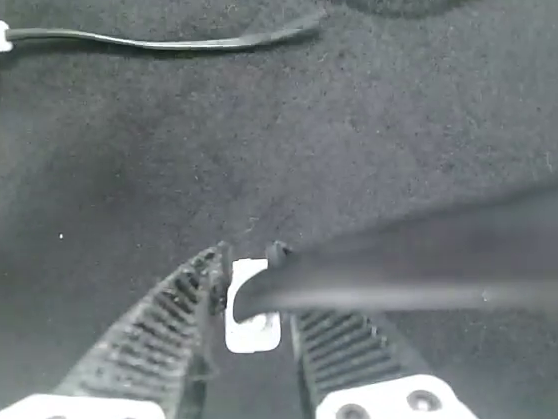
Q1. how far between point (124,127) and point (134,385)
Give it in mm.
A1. 138

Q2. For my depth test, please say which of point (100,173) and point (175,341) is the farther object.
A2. point (100,173)

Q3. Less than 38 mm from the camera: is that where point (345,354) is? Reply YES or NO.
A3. NO

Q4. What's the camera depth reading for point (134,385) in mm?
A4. 83

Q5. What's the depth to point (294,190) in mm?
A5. 196

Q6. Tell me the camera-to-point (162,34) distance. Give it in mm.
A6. 199

